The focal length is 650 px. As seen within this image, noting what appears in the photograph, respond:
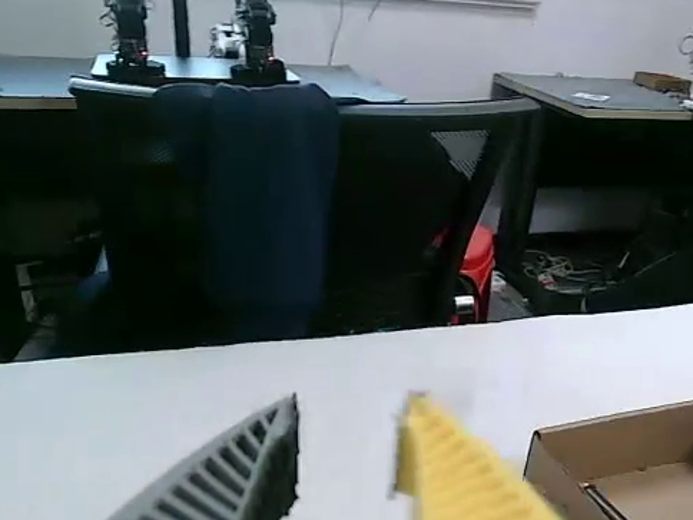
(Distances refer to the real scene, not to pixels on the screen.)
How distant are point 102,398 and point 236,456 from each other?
41.4 centimetres

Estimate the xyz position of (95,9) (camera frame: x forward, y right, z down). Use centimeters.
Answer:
(208.2, -80.2, -79.8)

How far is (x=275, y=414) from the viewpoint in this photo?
11.6 centimetres

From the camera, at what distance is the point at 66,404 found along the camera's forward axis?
471 millimetres

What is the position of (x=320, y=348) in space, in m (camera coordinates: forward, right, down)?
(0.555, -0.023, 0.077)

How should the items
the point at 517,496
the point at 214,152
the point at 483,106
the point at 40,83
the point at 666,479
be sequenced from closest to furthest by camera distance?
1. the point at 517,496
2. the point at 666,479
3. the point at 214,152
4. the point at 483,106
5. the point at 40,83

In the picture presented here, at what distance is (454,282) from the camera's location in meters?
0.882

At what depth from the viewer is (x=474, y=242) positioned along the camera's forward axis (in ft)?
5.164

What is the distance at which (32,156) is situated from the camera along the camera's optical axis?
5.538 feet

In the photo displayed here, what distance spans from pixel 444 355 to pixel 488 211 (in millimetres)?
2143

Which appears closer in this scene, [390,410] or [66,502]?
[66,502]

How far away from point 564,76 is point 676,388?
84.63 inches

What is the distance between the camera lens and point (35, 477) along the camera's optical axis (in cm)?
40.3

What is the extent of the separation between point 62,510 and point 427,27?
7.149 feet

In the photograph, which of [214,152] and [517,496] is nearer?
[517,496]

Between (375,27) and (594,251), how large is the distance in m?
1.259

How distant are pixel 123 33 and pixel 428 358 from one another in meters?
0.875

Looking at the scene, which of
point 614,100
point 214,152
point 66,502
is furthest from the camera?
point 614,100

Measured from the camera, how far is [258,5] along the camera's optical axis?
1216 mm

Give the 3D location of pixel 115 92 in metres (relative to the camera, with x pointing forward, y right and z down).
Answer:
(0.593, -0.211, -0.152)

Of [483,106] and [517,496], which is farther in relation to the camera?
[483,106]

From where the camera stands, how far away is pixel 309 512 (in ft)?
1.277

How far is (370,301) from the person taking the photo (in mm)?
845
